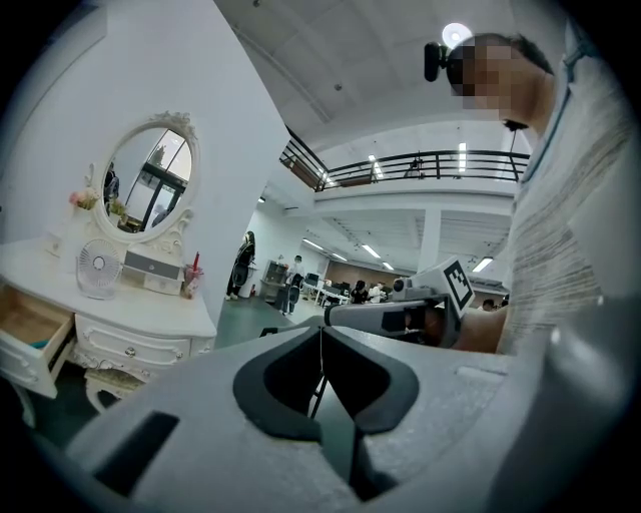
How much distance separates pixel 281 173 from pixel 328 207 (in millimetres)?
1206

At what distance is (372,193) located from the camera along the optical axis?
100.31 inches

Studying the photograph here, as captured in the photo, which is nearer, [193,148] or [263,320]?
[193,148]

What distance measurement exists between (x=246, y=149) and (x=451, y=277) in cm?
116.0

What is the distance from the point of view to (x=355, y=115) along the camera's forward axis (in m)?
3.16

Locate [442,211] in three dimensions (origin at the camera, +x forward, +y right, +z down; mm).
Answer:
(1858, 1814, -614)

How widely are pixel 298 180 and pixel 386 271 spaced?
158.44 inches

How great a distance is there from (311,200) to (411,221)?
2.27 meters

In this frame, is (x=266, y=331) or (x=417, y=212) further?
(x=417, y=212)

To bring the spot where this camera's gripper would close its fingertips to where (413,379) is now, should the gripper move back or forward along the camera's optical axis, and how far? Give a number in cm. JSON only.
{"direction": "back", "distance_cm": 7.1}

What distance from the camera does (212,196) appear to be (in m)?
0.73

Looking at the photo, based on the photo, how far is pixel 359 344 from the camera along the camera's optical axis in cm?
7.7

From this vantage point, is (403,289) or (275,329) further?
(275,329)

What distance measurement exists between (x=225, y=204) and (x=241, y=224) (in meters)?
0.16

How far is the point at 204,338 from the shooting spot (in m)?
0.41

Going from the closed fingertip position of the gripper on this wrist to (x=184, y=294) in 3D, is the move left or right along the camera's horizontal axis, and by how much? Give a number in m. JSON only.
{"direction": "left", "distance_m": 0.654}

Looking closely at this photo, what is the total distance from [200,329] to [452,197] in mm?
2830

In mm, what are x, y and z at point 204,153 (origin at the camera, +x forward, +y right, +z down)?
(626, -639, -550)

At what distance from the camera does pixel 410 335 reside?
5.17 inches

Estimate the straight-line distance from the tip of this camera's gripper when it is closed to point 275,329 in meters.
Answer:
1.06

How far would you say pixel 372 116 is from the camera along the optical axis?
9.664 feet

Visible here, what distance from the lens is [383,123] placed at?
2841 millimetres

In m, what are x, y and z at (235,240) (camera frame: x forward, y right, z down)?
(0.896, -0.541, -0.078)

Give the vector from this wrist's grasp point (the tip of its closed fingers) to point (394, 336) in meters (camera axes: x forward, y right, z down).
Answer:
(0.016, 0.062, 0.026)

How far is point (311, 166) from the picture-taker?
142.29 inches

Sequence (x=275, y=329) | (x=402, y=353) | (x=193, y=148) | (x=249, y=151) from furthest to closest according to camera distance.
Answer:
(x=275, y=329) → (x=249, y=151) → (x=193, y=148) → (x=402, y=353)

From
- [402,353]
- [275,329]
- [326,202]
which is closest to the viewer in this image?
[402,353]
